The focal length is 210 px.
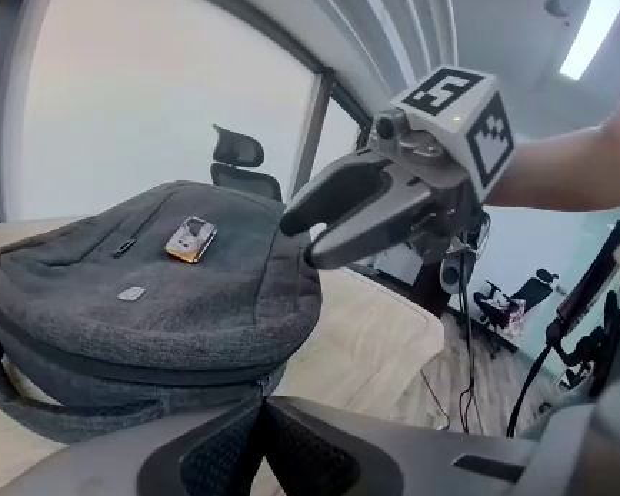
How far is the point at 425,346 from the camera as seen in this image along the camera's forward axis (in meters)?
0.28

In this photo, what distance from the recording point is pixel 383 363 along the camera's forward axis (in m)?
0.22

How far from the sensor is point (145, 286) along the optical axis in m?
0.16

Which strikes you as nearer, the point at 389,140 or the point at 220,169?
the point at 389,140

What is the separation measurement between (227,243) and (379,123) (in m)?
0.21

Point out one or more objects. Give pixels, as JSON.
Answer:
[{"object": "carry handle", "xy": [12, 386]}, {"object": "bag", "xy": [155, 300]}]

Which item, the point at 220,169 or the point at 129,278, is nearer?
the point at 129,278

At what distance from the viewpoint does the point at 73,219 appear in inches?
12.96

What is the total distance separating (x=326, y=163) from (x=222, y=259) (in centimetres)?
176.4

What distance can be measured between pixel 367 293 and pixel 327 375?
218 mm

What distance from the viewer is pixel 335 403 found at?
15.4 centimetres

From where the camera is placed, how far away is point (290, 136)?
1414mm

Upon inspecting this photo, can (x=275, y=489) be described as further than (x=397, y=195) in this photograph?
No

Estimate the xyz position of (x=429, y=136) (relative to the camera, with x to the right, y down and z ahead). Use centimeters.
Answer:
(9.5, -8.9, 16.4)

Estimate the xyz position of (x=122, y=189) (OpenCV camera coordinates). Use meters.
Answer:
(-0.728, -0.277, 0.671)

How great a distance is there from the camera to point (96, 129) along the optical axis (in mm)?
520

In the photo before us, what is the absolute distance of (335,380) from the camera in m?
0.18

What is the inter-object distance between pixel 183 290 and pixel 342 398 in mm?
173
